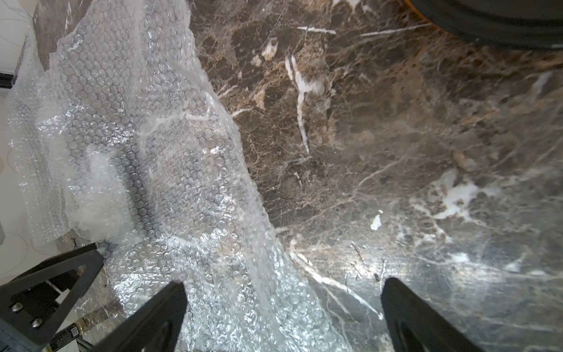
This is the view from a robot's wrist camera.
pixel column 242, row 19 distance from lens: 6.8in.
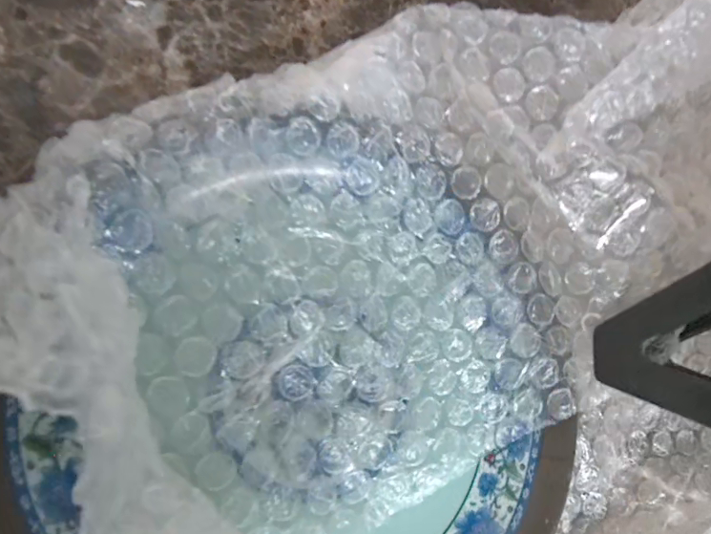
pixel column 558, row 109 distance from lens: 7.3in.
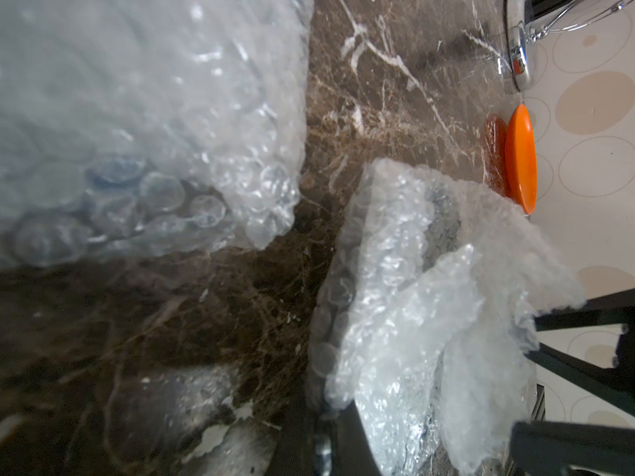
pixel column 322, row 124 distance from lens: 5.0in.
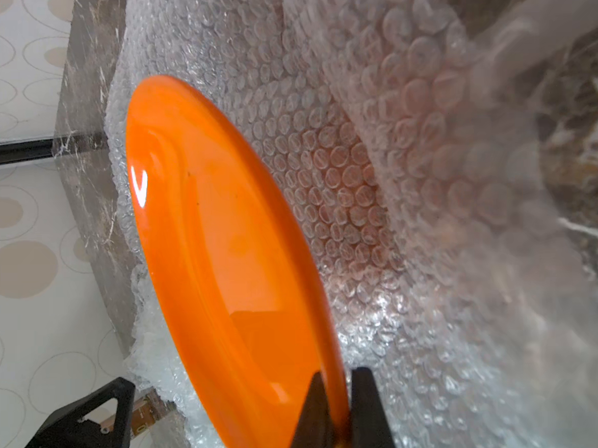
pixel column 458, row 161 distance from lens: 4.5in.
